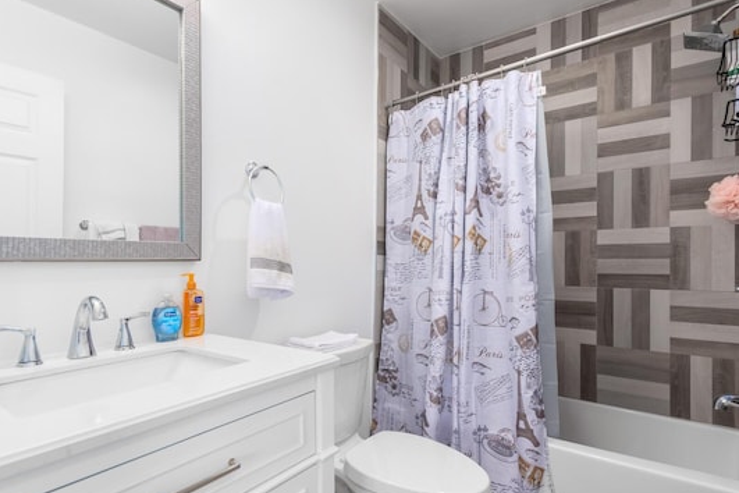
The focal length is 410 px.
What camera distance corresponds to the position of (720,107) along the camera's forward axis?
6.59ft

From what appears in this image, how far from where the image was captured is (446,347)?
1.86m

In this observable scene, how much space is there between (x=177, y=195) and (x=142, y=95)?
0.30 metres

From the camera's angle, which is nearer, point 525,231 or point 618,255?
point 525,231

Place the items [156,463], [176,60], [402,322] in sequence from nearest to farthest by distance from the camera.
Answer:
[156,463]
[176,60]
[402,322]

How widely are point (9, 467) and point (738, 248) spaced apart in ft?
8.33

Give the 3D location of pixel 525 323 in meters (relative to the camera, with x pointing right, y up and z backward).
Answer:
(0.61, -0.31, -1.67)

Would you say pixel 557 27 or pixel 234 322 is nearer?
pixel 234 322

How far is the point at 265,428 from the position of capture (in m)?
0.83

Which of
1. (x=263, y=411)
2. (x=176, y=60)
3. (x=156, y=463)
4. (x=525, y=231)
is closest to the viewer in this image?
(x=156, y=463)

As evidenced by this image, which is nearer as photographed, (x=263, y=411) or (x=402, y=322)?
(x=263, y=411)

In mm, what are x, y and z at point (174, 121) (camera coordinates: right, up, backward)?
(-597, 378, -1248)

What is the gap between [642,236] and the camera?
7.08 ft

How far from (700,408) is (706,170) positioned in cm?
110

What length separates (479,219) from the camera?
183cm

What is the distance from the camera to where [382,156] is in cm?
223

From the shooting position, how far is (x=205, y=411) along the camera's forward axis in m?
0.72

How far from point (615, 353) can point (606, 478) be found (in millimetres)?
840

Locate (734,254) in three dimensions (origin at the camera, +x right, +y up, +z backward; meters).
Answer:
(1.60, -0.04, -1.94)

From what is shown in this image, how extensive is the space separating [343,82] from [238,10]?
610 millimetres

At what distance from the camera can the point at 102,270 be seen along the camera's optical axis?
1.07 meters

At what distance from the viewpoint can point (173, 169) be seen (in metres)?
1.24

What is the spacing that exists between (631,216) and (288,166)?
173 centimetres
